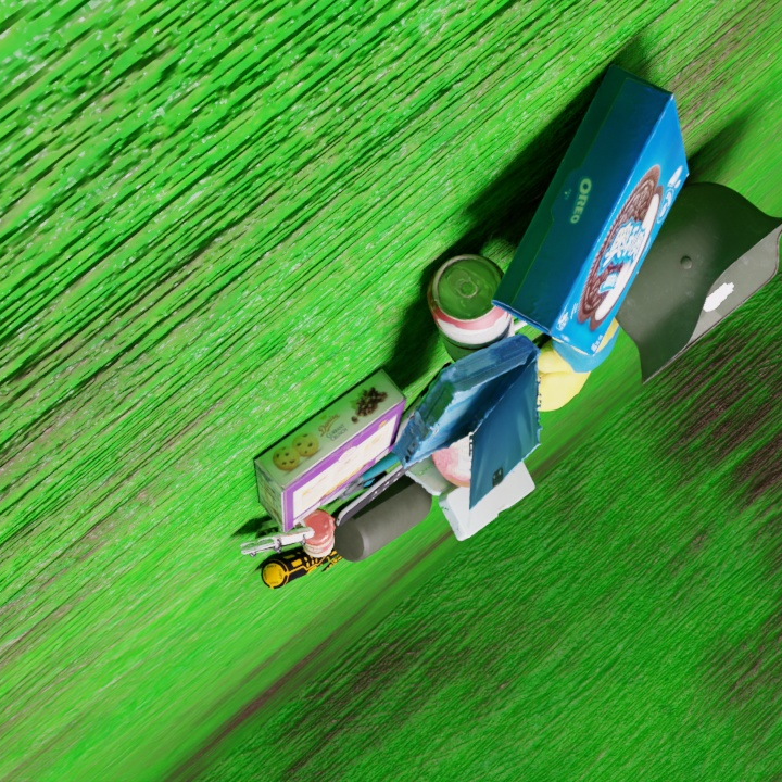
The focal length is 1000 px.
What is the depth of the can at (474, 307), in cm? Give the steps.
Edge pixels: (451, 257), (488, 346)
Actual size ≈ 8.3 cm
Size in the image = √((488 - 451)² + (346 - 257)²) = 96 px
Depth = focal length · actual size / size in the image = 1000 · 8.3 / 96 = 86.5 cm
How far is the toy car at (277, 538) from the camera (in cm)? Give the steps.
Edge pixels: (240, 550), (313, 532)
Actual size ≈ 8.0 cm
Size in the image = √((313 - 240)² + (550 - 532)²) = 75 px
Depth = focal length · actual size / size in the image = 1000 · 8.0 / 75 = 106.7 cm
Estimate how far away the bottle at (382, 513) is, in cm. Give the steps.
Edge pixels: (339, 555), (425, 489)
Actual size ≈ 14.7 cm
Size in the image = √((425 - 339)² + (555 - 489)²) = 108 px
Depth = focal length · actual size / size in the image = 1000 · 14.7 / 108 = 136.1 cm
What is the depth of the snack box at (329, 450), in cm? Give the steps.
Edge pixels: (260, 503), (401, 392)
Actual size ≈ 17.0 cm
Size in the image = √((401 - 260)² + (503 - 392)²) = 179 px
Depth = focal length · actual size / size in the image = 1000 · 17.0 / 179 = 95.0 cm
